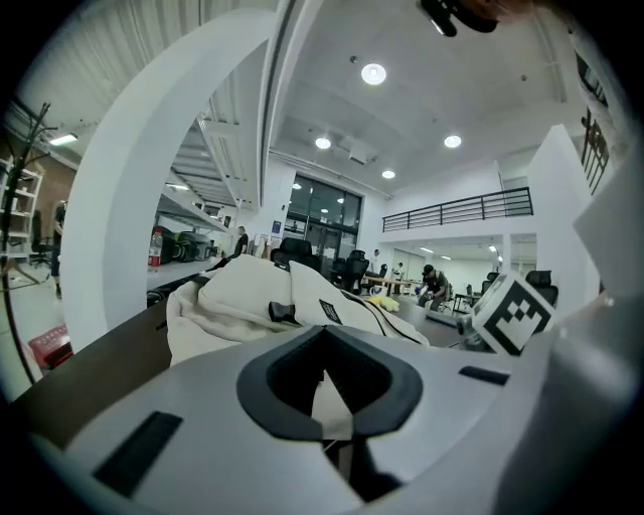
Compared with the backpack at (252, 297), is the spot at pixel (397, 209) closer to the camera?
no

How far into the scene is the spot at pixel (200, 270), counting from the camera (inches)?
41.5 inches

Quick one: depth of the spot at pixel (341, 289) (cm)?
250.2 centimeters

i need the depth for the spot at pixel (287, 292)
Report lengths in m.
0.233 meters

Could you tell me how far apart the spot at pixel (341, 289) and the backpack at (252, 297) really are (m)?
2.423 meters

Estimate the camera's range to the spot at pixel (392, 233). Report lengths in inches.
255.7 inches

